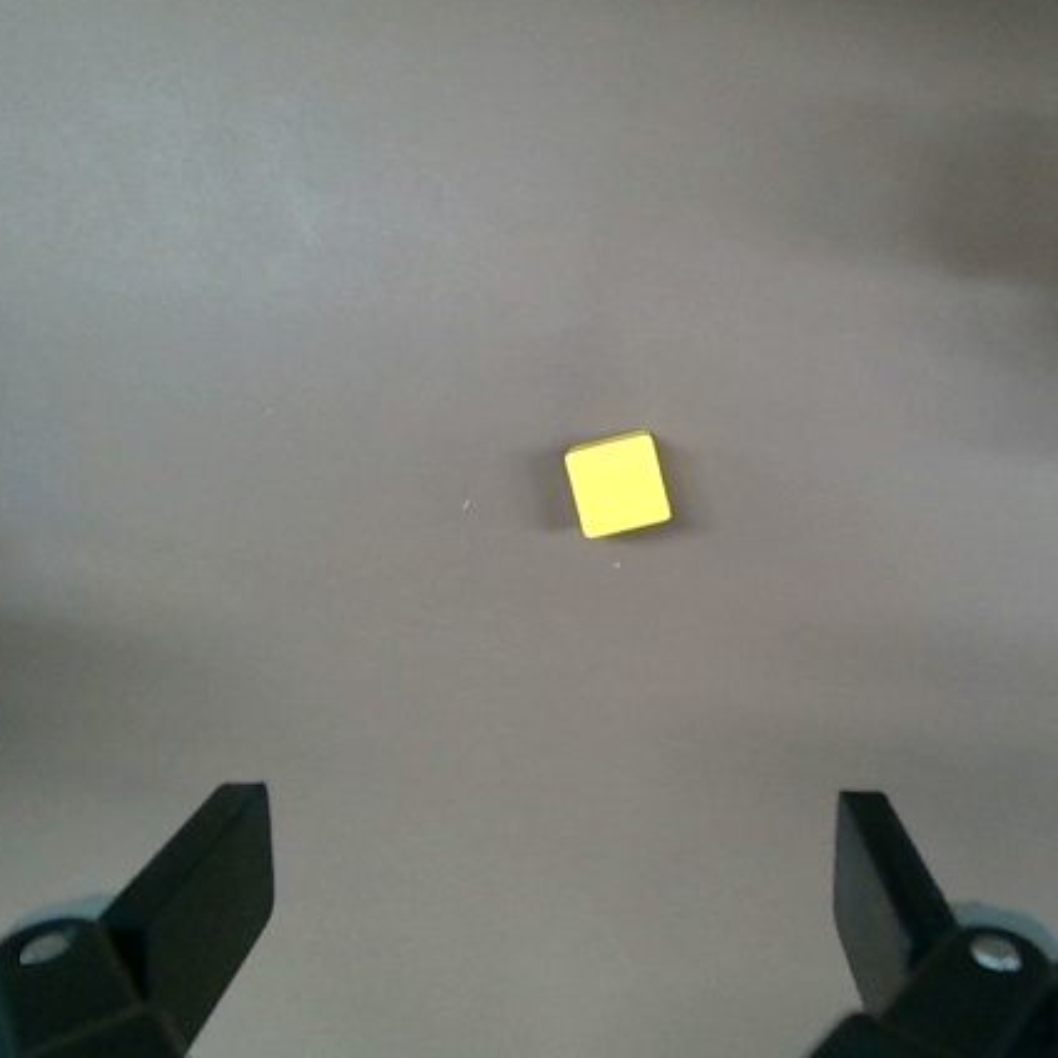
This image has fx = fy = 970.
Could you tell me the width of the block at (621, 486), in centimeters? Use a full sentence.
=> Measured across, the block at (621, 486) comes to 5.4 cm.
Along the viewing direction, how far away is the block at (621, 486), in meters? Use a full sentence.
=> The estimated depth of the block at (621, 486) from the camera is 0.539 m.
